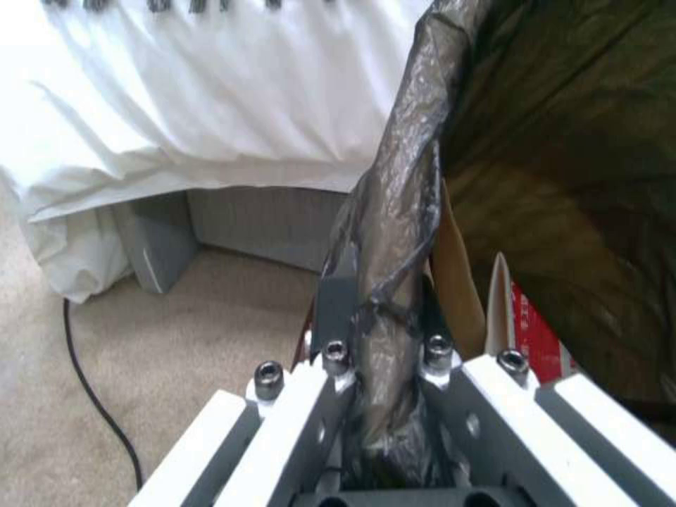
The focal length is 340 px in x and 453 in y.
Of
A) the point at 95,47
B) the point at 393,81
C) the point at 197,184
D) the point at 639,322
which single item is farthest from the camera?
the point at 197,184

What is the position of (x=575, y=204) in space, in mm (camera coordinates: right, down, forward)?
(150, -25, 216)

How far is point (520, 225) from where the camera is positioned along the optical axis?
0.23 metres

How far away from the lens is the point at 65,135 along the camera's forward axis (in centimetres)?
44.0

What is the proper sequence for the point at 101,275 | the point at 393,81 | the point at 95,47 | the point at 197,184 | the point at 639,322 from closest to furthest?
the point at 639,322 < the point at 393,81 < the point at 95,47 < the point at 197,184 < the point at 101,275

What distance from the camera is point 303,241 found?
645 millimetres

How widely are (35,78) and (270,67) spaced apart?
11.66 inches

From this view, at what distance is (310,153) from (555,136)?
28.7 centimetres

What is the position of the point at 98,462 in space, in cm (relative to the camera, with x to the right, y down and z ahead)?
(-32.0, 20.7, 45.5)

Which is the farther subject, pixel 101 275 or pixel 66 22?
pixel 101 275

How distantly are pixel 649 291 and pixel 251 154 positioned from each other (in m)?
0.40

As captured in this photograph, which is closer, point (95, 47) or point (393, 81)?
point (393, 81)

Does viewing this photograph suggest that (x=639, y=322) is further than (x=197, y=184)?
No

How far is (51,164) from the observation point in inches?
17.48

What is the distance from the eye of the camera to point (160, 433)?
480 millimetres

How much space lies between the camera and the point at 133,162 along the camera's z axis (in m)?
0.48

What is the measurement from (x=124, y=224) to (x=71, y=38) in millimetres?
235

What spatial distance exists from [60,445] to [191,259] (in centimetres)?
31.9

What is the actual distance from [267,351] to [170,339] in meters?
0.17

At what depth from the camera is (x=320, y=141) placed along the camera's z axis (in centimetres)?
41.5

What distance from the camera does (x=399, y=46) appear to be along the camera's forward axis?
34.4cm

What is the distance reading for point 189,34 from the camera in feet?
1.29

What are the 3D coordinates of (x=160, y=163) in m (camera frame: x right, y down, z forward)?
(-0.251, -0.099, 0.484)
